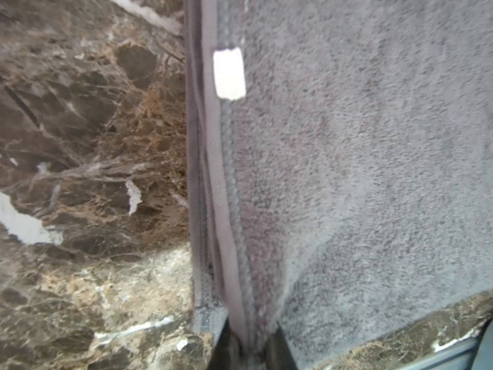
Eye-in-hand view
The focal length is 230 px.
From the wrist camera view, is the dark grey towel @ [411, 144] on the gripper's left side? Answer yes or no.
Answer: no
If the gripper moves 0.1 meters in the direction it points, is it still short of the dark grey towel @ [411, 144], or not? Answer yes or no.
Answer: no
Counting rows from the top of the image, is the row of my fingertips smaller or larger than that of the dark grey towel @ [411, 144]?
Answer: larger
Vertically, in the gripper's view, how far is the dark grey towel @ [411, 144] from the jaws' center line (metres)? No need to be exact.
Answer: up by 0.05
